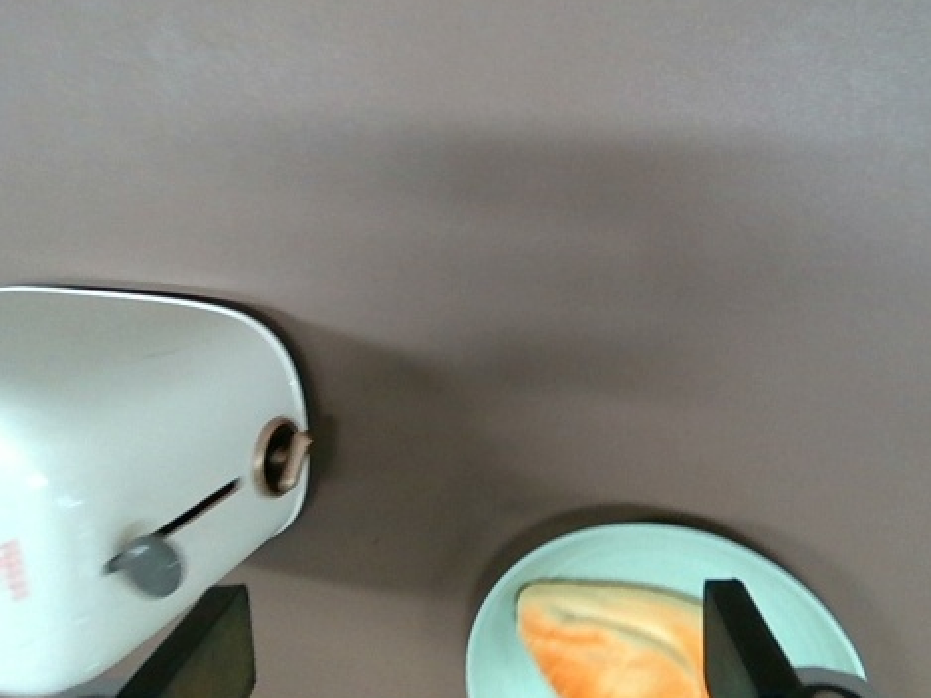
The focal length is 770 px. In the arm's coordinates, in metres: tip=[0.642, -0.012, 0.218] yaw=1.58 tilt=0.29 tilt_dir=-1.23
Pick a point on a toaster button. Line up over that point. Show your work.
Toaster button: at (145, 564)
Spot straight below the gripper: (639, 325)
Gap right in the picture ≈ -0.159 m
Gap up in the picture ≈ -0.062 m
Picture right, in the arm's axes = (cos(yaw), sin(yaw)) = (cos(1.58), sin(1.58)) = (-0.009, 1.000)
Picture up, in the arm's axes = (-sin(yaw), cos(yaw)) = (-1.000, -0.009)
Move = gap right × picture right + gap up × picture up = -0.159 × (-0.009, 1.000) + (-0.062) × (-1.000, -0.009) = (0.063, -0.158) m
New position = tip + move = (0.642, -0.012) + (0.063, -0.158) = (0.705, -0.170) m
Distance to move = √(0.063² + (-0.158)²) = 0.170 m
Already lined up (within 0.02 m)? 0.170 ≥ 0.02, so no
